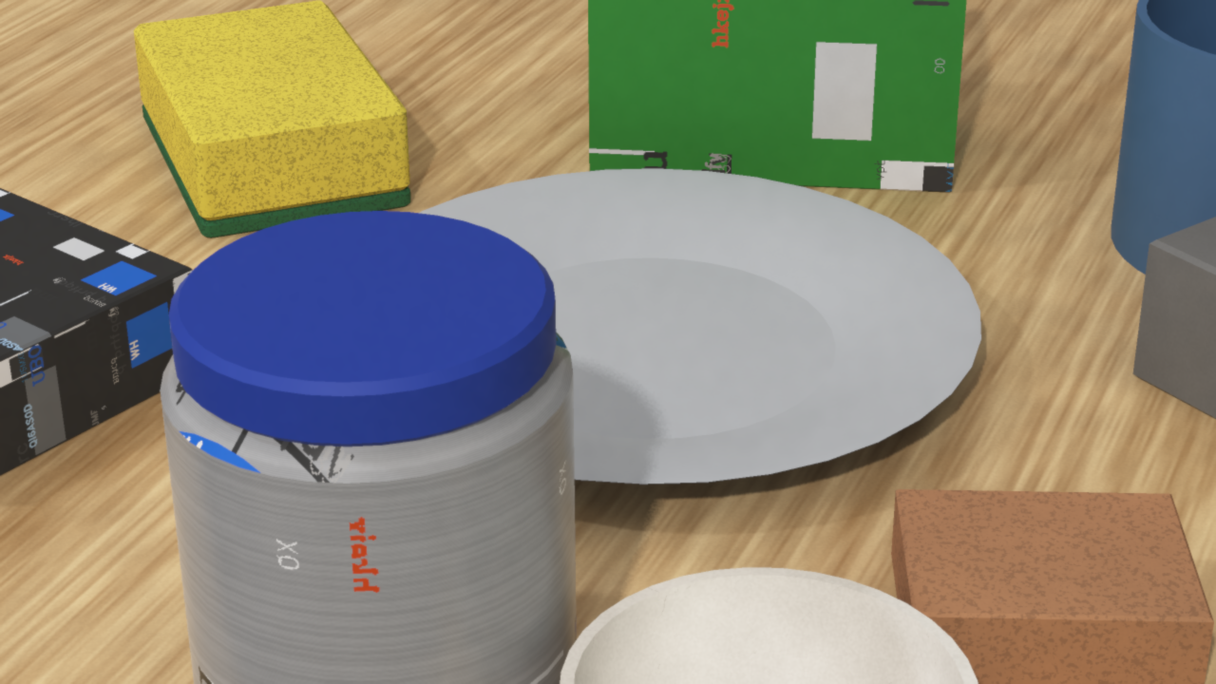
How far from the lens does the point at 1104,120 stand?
2.723 ft

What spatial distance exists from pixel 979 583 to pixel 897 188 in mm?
263

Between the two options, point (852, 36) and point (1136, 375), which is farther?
point (852, 36)

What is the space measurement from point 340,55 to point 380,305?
0.333 meters

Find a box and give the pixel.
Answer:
(1055,584)

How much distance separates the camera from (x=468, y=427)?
0.460m

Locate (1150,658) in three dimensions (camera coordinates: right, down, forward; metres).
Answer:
(0.127, 0.074, 0.531)

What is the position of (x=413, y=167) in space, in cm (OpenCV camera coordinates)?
(-6.8, -6.1, 79.6)

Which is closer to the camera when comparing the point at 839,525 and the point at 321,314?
the point at 321,314

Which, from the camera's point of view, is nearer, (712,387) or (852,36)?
(712,387)

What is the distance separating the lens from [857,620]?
0.511 m

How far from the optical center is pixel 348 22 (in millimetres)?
919

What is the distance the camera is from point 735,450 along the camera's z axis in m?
0.608

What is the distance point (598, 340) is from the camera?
678 millimetres

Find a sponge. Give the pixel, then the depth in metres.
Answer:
[271, 117], 0.744 metres

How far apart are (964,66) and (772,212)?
6.96 inches

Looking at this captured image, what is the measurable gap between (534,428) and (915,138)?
334 millimetres

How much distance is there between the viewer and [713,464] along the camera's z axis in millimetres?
598

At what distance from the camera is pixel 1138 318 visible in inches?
27.44
